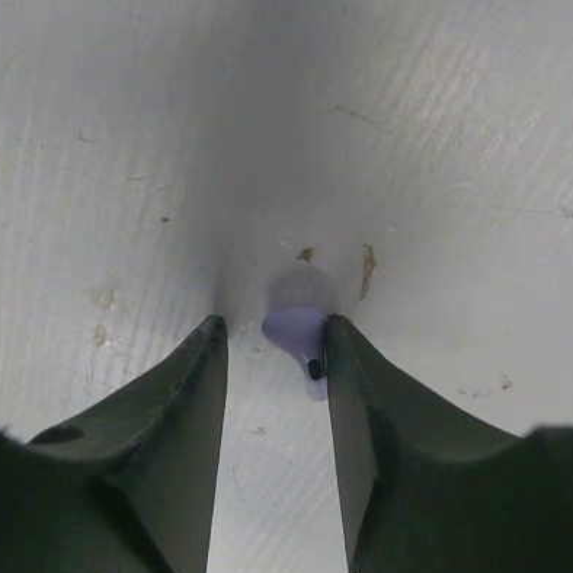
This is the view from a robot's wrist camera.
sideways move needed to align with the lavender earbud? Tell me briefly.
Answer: Taken left-right from the claw, the lavender earbud is located 0.005 m to the right.
